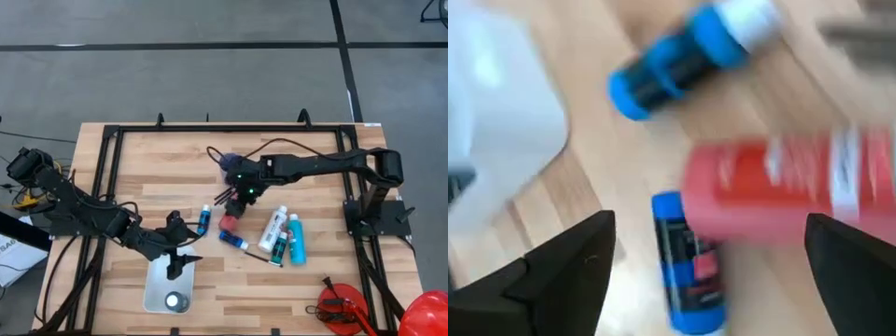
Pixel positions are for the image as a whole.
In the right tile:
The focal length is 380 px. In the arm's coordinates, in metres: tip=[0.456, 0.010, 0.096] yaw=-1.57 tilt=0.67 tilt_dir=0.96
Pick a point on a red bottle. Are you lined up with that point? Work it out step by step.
Red bottle: pixel (850, 184)
Where the gripper would land if lowered vertically: (771, 210)
Gap right in the image: about 0.029 m
Gap up in the image: about 0.011 m
Image right, in the arm's axes = (cos(yaw), sin(yaw)) = (cos(-1.57), sin(-1.57)) = (0.001, -1.000)
Image up, in the arm's axes = (-sin(yaw), cos(yaw)) = (1.000, 0.001)
Move = gap right * image right + gap up * image up = 0.029 * (0.001, -1.000) + 0.011 * (1.000, 0.001) = (0.011, -0.029) m
Target = tip + move = (0.456, 0.010) + (0.011, -0.029) = (0.467, -0.019) m
Distance to move = sqrt(0.011^2 + (-0.029)^2) = 0.031 m
Lined up (within 0.02 m)? 0.031 >= 0.02, so no
